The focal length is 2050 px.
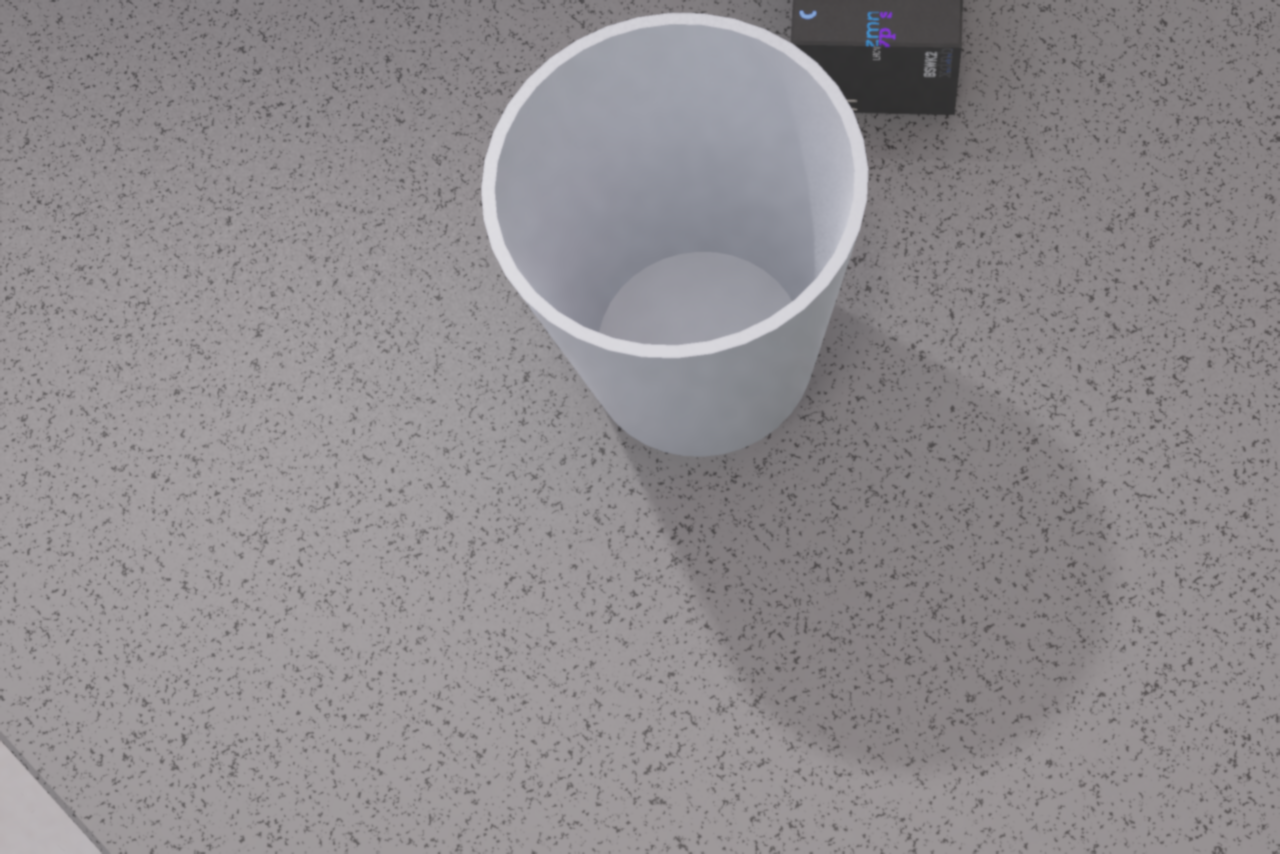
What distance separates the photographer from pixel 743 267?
1.902 feet

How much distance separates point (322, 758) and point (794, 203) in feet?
0.632

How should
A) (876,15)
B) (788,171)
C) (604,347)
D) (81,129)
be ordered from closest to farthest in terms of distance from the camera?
(604,347)
(788,171)
(876,15)
(81,129)

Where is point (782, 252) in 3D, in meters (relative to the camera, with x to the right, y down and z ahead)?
(0.039, -0.048, 0.562)

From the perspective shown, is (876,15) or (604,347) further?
(876,15)

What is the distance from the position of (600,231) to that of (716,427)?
0.213ft

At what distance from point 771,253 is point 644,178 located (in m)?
0.044

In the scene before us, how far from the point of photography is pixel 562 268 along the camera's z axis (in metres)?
0.541

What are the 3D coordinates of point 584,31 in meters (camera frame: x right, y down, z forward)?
(-0.017, -0.119, 0.617)

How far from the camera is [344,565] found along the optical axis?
0.563 metres

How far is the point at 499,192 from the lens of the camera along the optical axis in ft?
1.603

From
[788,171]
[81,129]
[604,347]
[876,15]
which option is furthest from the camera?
[81,129]

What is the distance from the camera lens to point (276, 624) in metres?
0.558

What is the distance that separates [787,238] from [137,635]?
20.8 centimetres

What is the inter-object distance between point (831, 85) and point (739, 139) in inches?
1.96

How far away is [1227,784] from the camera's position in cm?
52.0

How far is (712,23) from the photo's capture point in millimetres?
496

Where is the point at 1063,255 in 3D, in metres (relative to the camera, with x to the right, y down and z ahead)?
(0.119, -0.048, 0.576)

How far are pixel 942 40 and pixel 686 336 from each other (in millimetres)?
107

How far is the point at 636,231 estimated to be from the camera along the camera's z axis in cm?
56.6

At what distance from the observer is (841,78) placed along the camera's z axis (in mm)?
580

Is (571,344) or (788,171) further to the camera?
(788,171)
